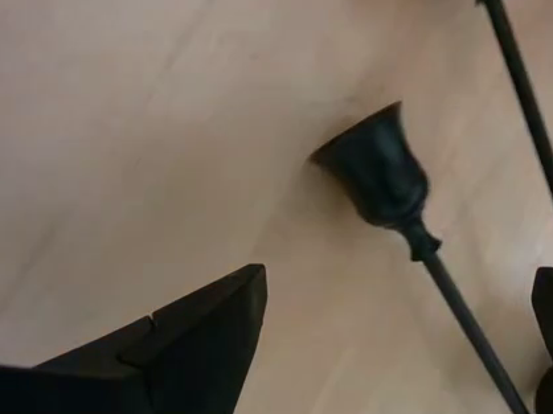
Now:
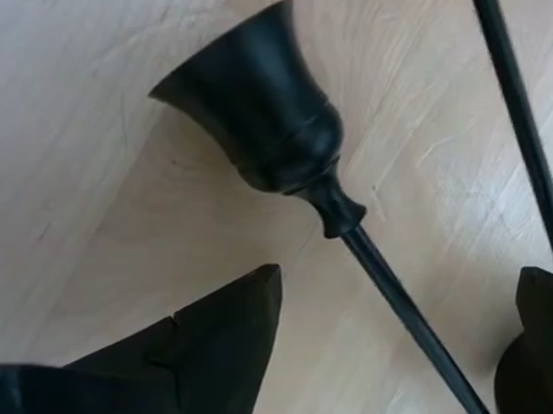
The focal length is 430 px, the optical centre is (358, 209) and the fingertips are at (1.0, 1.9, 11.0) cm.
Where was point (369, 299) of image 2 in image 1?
[433, 319]
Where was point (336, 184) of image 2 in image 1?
[422, 224]
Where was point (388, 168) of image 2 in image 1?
[451, 217]
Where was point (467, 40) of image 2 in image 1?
[511, 121]
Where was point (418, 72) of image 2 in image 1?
[475, 145]
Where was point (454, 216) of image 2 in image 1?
[501, 258]
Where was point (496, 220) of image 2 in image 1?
[535, 262]
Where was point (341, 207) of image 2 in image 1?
[425, 239]
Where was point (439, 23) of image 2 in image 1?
[491, 107]
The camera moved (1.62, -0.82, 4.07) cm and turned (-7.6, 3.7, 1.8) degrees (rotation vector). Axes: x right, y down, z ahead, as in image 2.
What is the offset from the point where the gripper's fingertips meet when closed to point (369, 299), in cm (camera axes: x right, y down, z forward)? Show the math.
In image 1: (433, 319)
Lens distortion: small
Without the rotation = (433, 319) rotated by (7.6, -3.7, -1.8) degrees = (406, 257)
Disparity in y = 257 - 299 = -42 px
Pixels from centre = 257 - 209 = 48 px
Depth = (focal length * move down - pixels from centre * move ahead) / disparity = (430 * (-0.82) - 48 * 4.07) / (-42) = (-352.6 - 195.36) / (-42) = -547.96 / (-42) = 13.0 cm
Right of the camera = (x - centre x) * depth / focal length = (369 - 358) * 13.0 / 430 = 0.3 cm
Down from the camera = (y - centre y) * depth / focal length = (299 - 209) * 13.0 / 430 = 2.7 cm
From the fingertips = (right, down, depth) - fingertips = (0.3, 2.7, 13.0) - (1.0, 1.9, 11.0) = (-0.7, 0.8, 2.0) cm
Is that point where the fingertips would close? no
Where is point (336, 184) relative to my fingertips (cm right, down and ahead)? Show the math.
In image 1: (422, 224)
Lens distortion: small
Without the rotation = (422, 224) rotated by (7.6, -3.7, -1.8) degrees = (394, 165)
Disparity in x = 394 - 336 = 58 px
Pixels from centre = 394 - 358 = 36 px
Depth = (focal length * move right - pixels from centre * move ahead) / disparity = (430 * 1.62 - 36 * 4.07) / 58 = (696.6 - 146.52) / 58 = 550.08 / 58 = 9.5 cm
Right of the camera = (x - centre x) * depth / focal length = (336 - 358) * 9.5 / 430 = -0.5 cm
Down from the camera = (y - centre y) * depth / focal length = (184 - 209) * 9.5 / 430 = -0.6 cm
From the fingertips = (right, down, depth) - fingertips = (-0.5, -0.6, 9.5) - (1.0, 1.9, 11.0) = (-1.5, -2.5, -1.5) cm
Is that point where the fingertips would close? no
